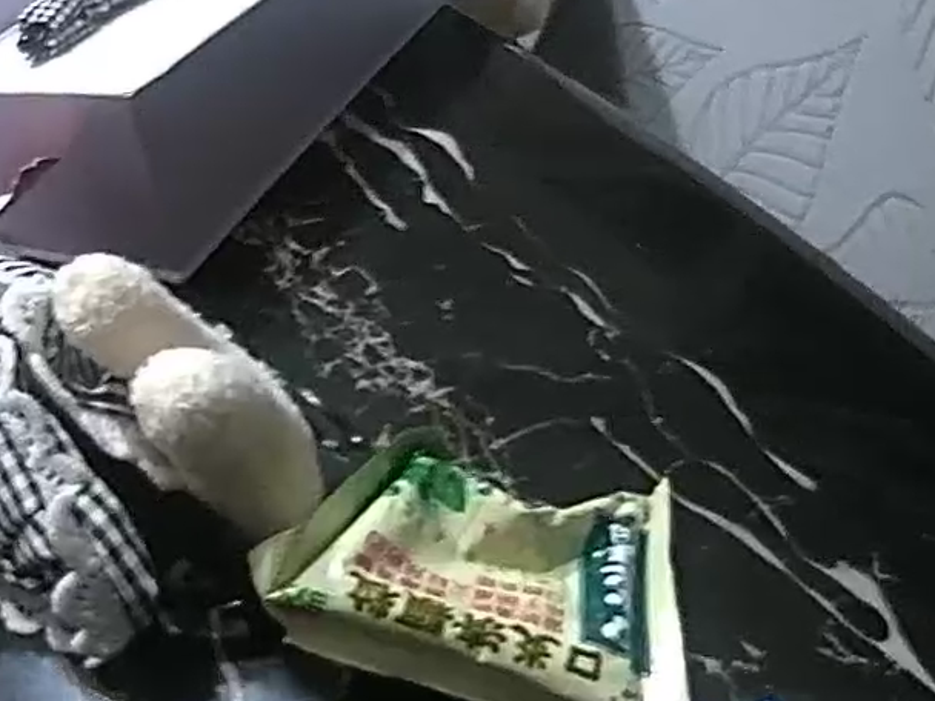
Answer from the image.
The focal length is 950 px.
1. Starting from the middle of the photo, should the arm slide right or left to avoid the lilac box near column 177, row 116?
right
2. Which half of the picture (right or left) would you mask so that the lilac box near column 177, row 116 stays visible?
right
